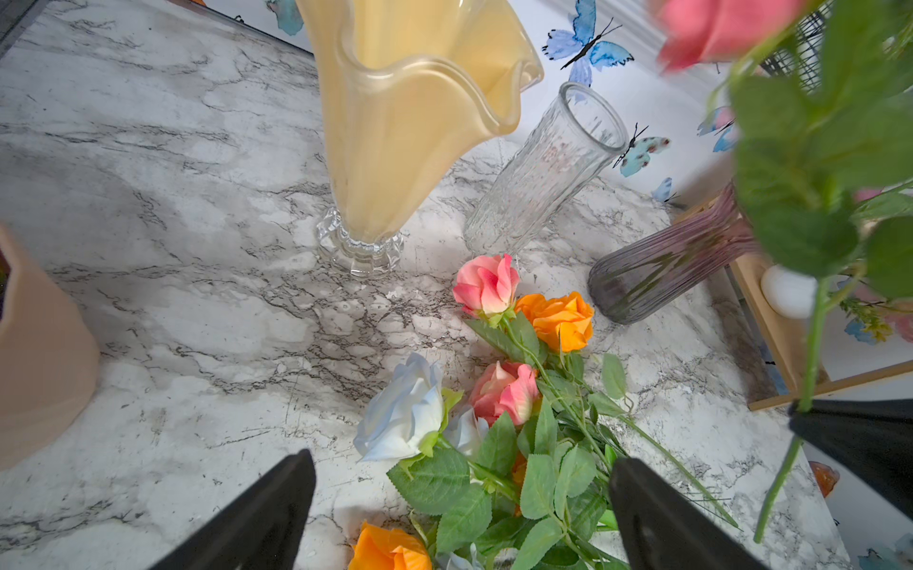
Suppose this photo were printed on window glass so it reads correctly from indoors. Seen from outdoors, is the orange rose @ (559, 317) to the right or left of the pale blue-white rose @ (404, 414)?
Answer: left
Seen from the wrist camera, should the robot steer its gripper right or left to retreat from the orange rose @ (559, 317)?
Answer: left
